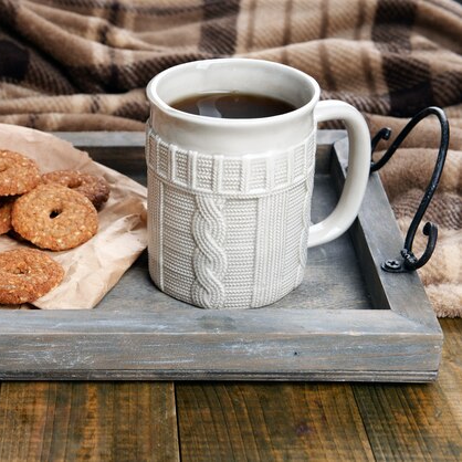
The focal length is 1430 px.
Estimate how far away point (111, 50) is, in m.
1.09
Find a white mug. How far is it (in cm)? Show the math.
Pixel: (241, 185)
Edges: (212, 306), (268, 63)
Span in pixels = √((268 - 212)² + (306 - 63)²) = 249 px
Physical span ≈ 13.2 cm
Depth = focal length × physical span / span in pixels = 1430 × 13.2 / 249 = 75.8 cm
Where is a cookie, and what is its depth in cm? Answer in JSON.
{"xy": [16, 276], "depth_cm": 77.4}
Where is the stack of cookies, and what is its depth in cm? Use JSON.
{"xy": [2, 211], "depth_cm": 85.0}
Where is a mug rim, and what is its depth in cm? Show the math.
Pixel: (230, 122)
Edges: (146, 93), (318, 91)
Span in pixels = √((318 - 146)² + (93 - 91)²) = 172 px
Physical span ≈ 9.0 cm
Depth = focal length × physical span / span in pixels = 1430 × 9.0 / 172 = 74.8 cm
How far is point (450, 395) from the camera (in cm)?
74.4
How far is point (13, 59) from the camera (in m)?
1.09
